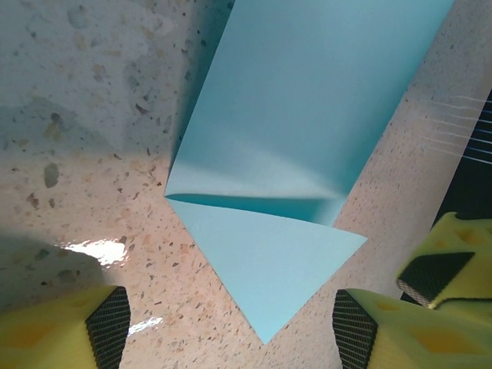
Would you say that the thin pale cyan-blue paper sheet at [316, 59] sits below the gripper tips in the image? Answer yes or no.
No.

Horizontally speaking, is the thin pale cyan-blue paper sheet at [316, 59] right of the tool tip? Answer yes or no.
Yes

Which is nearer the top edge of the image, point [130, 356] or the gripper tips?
The gripper tips are closer to the top edge than point [130, 356].

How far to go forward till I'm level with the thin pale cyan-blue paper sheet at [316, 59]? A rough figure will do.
I'd say 0.07 m.

